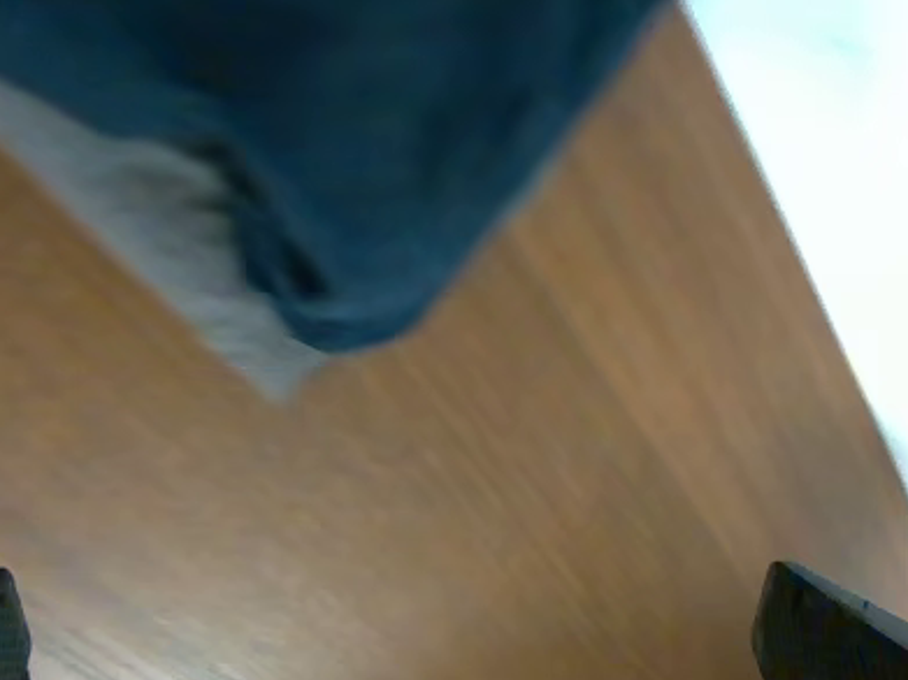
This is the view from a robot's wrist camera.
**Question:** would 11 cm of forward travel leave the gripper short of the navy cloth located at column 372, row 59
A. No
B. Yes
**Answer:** B

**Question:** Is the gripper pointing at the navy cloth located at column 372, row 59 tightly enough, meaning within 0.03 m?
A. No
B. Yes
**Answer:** A

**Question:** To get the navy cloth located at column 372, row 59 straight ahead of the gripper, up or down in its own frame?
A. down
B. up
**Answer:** B

